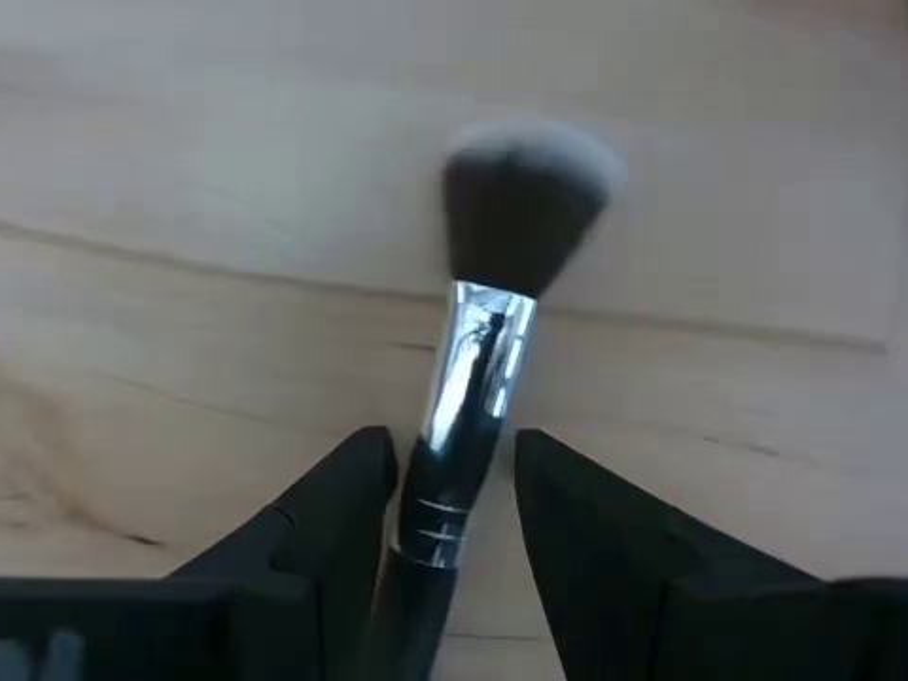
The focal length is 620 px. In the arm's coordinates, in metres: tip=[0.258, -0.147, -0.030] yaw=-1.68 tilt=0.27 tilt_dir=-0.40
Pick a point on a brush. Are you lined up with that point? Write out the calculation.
Brush: at (485, 360)
Spot straight below the gripper: (448, 450)
Error right in the picture ≈ 0.003 m
Error up in the picture ≈ 0.017 m
Picture right, in the arm's axes = (cos(yaw), sin(yaw)) = (cos(-1.68), sin(-1.68)) = (-0.109, -0.994)
Picture up, in the arm's axes = (-sin(yaw), cos(yaw)) = (0.994, -0.109)
Move = error right * picture right + error up * picture up = 0.003 * (-0.109, -0.994) + 0.017 * (0.994, -0.109) = (0.017, -0.005) m
New position = tip + move = (0.258, -0.147) + (0.017, -0.005) = (0.275, -0.152) m
Distance to move = sqrt(0.017^2 + (-0.005)^2) = 0.018 m
Lined up (within 0.02 m)? 0.018 < 0.02, so yes
